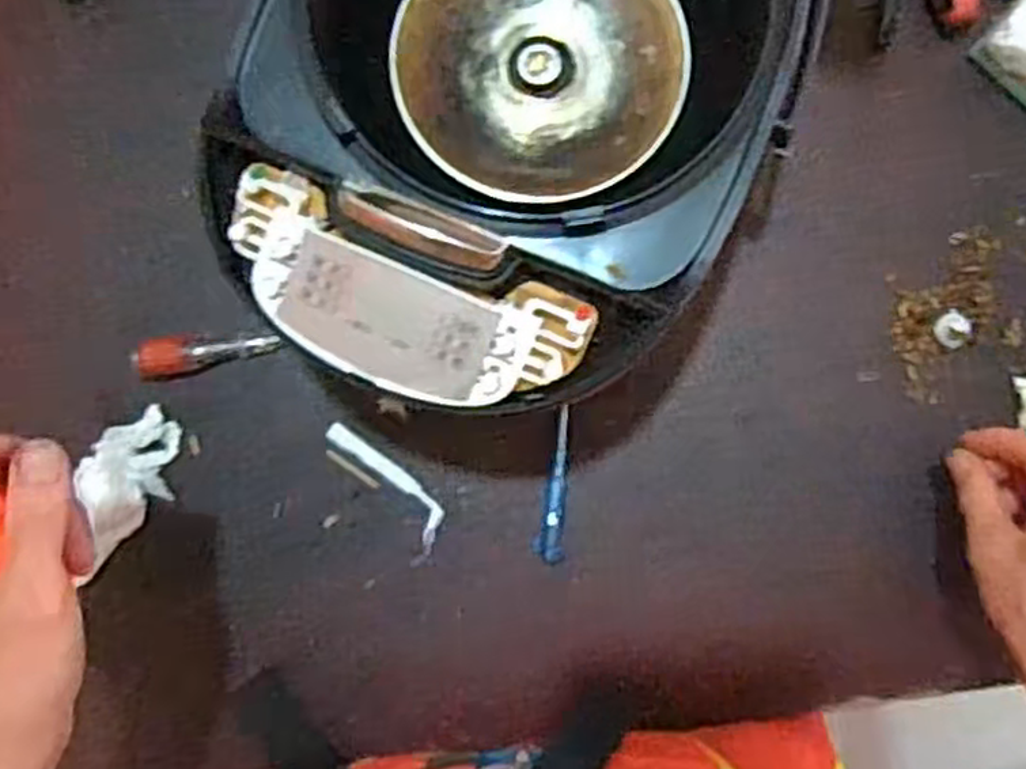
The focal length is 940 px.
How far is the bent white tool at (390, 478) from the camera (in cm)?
58.7
